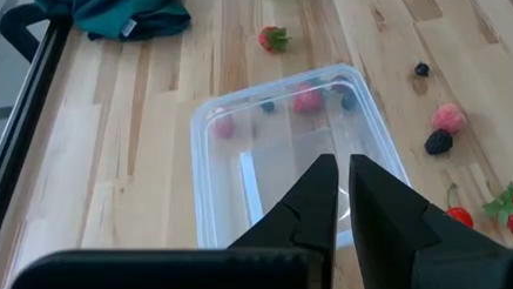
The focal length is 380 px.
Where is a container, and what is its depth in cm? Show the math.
Location: (257, 143)
Edge pixels: (195, 194), (391, 141)
Apparent span = √((391 − 195)² + (194 − 141)²) = 203 px
Actual span ≈ 20.6 cm
Depth = focal length × actual span / apparent span = 380 × 20.6 / 203 = 38.6 cm
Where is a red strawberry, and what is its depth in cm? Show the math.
Location: (272, 39)
Edge pixels: (258, 39), (288, 39)
Apparent span = 288 − 258 = 30 px
Actual span ≈ 3.8 cm
Depth = focal length × actual span / apparent span = 380 × 3.8 / 30 = 48.1 cm
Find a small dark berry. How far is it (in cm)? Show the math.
Location: (437, 146)
Edge pixels: (429, 153), (449, 133)
Apparent span = √((449 − 429)² + (153 − 133)²) = 28 px
Actual span ≈ 2.8 cm
Depth = focal length × actual span / apparent span = 380 × 2.8 / 28 = 38.0 cm
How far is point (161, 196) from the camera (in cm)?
39.5
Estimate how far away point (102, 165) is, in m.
0.438
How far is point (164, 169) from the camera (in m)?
0.414
